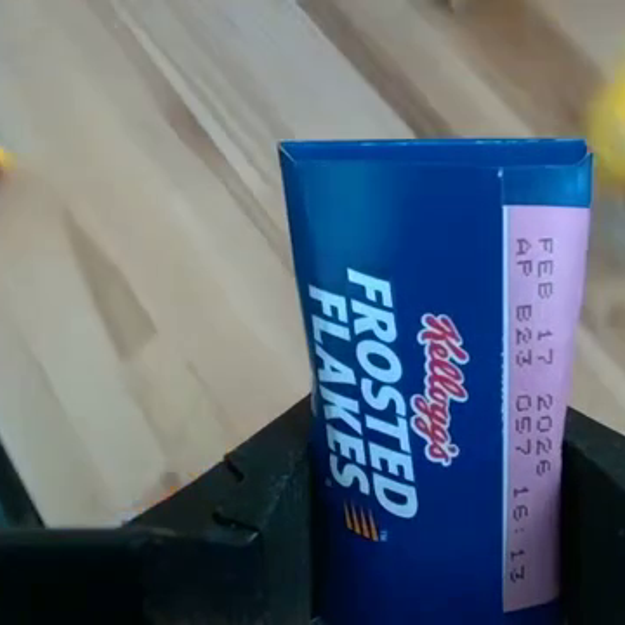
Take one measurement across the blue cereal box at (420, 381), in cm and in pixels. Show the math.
Actual size ≈ 3.5 cm
Edges: (315, 381), (570, 381)
Size in the image = 570 − 315 = 255 px
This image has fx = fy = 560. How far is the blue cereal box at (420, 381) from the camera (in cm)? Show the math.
Depth = focal length × actual size / size in the image = 560 × 3.5 / 255 = 7.7 cm
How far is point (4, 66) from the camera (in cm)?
38.4
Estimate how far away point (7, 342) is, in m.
0.362
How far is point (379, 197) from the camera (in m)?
0.073
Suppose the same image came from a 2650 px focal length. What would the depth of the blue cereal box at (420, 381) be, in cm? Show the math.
Depth = focal length × actual size / size in the image = 2650 × 3.5 / 255 = 36.4 cm
